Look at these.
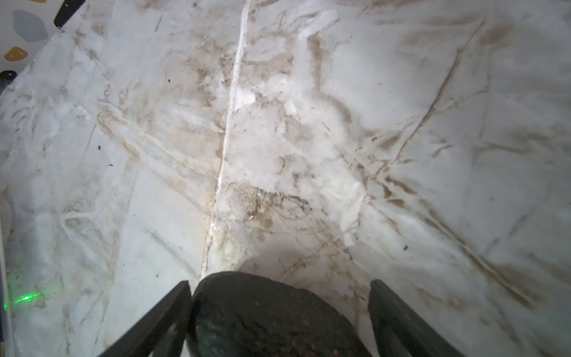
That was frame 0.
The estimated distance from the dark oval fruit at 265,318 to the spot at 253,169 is 0.08 m.
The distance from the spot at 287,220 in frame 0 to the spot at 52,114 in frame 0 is 0.29 m.
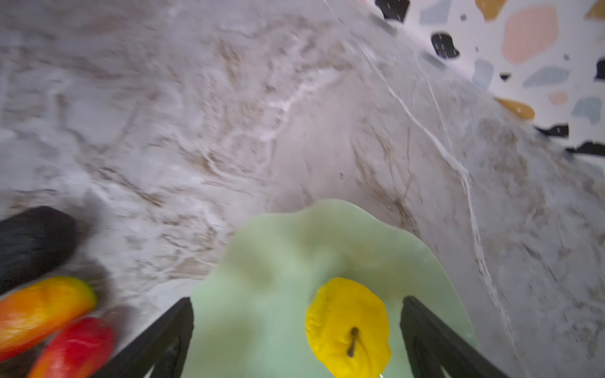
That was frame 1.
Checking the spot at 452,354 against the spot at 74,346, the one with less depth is the spot at 452,354.
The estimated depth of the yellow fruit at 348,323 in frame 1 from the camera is 0.16 m.
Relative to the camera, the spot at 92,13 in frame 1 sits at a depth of 0.28 m.
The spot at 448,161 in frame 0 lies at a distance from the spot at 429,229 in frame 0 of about 0.04 m.
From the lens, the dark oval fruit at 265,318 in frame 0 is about 0.08 m away.
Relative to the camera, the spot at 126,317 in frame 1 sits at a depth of 0.20 m.
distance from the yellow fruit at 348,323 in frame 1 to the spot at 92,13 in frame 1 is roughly 0.45 m
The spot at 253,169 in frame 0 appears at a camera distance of 0.14 m.
